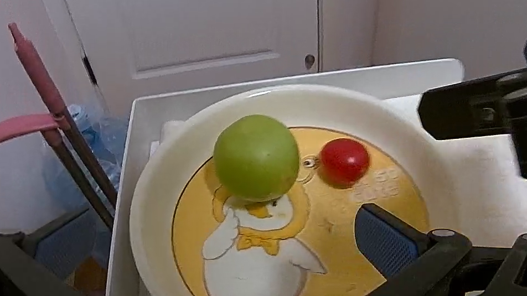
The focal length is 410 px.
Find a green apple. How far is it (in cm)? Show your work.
Position in the image: (257, 152)
Edges: (246, 117), (267, 200)
Size in pixels = √((267 - 246)² + (200 - 117)²) = 86 px
Physical size ≈ 5.3 cm
Depth = focal length · physical size / size in pixels = 410 · 5.3 / 86 = 25.3 cm
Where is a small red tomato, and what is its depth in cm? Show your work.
Position in the image: (342, 157)
Edges: (344, 138), (344, 186)
Size in pixels = 186 - 138 = 48 px
Physical size ≈ 3.1 cm
Depth = focal length · physical size / size in pixels = 410 · 3.1 / 48 = 26.5 cm
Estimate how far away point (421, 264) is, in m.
0.079
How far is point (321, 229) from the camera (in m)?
0.248
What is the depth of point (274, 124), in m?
0.252
